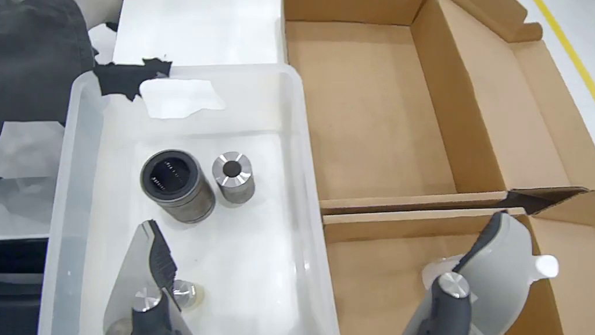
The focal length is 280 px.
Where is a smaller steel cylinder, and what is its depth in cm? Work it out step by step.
Pixel: (232, 178)
Edge pixels: (217, 185), (252, 170)
Span in the image = √((252 − 217)² + (185 − 170)²) = 38 px
Physical span ≈ 3.5 cm
Distance from the camera = focal length × physical span ÷ span in the image = 280 × 3.5 ÷ 38 = 25.8 cm
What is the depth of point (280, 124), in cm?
33.1
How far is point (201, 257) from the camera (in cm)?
28.9
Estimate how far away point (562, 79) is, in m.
0.435
